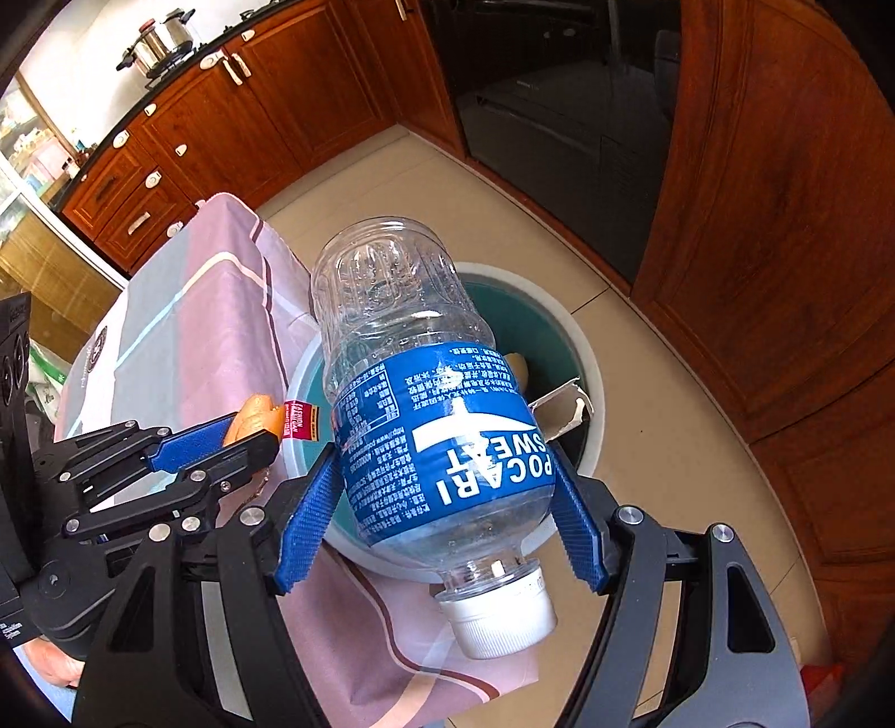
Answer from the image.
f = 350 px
Operator: Along the viewing direction, how far away is the blue label at (436, 433)?
(A) 13.0 cm (B) 8.0 cm (C) 21.1 cm
Robot: (B) 8.0 cm
Operator: Is the blue label at (436, 433) more than 7 cm wide, edge to edge?
(A) No (B) Yes
Robot: (A) No
